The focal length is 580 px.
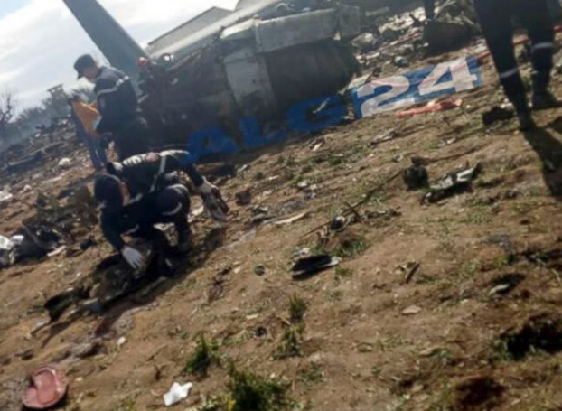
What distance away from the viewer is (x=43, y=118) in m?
60.9

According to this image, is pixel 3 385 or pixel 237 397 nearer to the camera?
pixel 237 397

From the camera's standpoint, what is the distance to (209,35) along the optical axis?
12.9 m

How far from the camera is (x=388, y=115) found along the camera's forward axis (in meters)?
7.94

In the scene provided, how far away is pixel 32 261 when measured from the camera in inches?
345

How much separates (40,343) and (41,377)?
1.19 m

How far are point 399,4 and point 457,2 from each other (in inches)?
259

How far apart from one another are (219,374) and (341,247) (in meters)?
1.44

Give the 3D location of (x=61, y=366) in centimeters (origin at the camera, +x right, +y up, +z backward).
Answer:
(-166, -121, -438)

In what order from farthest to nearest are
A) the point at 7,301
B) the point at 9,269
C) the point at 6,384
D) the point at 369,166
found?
the point at 9,269 > the point at 7,301 > the point at 369,166 > the point at 6,384

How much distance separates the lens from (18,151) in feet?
96.8

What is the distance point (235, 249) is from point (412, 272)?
2.25 meters

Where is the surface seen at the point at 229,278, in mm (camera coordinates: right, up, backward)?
(-417, -585, -4665)

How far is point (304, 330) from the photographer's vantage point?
11.0 ft

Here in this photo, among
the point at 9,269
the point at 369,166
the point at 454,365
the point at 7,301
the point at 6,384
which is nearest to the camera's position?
the point at 454,365

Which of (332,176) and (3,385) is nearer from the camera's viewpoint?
(3,385)

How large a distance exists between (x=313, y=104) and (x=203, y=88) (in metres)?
1.88

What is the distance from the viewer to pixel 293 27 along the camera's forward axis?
30.4ft

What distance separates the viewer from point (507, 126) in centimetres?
528

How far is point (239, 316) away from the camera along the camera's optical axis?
3.91 m

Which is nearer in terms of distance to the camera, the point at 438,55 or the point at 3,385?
the point at 3,385

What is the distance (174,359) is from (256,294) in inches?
29.2

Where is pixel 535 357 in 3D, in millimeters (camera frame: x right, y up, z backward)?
(1056, -631, -2451)
